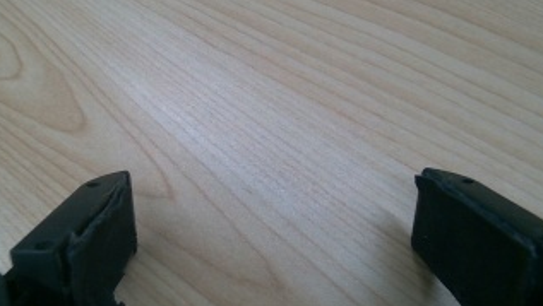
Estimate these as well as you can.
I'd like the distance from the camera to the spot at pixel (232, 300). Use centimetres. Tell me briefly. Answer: Maybe 9.9cm.
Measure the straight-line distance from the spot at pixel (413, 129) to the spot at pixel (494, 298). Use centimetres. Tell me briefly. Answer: Roughly 7.1cm in a straight line.
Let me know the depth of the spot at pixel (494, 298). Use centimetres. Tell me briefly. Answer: That's 6.9cm.
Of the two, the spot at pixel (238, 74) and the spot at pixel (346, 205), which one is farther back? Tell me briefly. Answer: The spot at pixel (238, 74), by depth.
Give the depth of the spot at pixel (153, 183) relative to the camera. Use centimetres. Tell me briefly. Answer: I'd say 11.4cm.
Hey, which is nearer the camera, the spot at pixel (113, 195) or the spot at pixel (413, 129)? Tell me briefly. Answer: The spot at pixel (113, 195) is in front.
